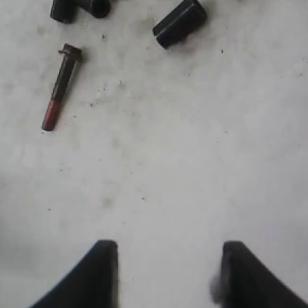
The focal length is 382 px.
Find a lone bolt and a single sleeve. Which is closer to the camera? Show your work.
Lone bolt: at (61, 86), depth ≈ 31.8 cm
Single sleeve: at (179, 22), depth ≈ 24.8 cm
Compare the depths: 24.8 < 31.8
Closer to the camera: single sleeve
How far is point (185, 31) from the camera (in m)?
0.26
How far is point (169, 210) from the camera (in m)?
0.25
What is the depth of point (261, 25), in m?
0.23
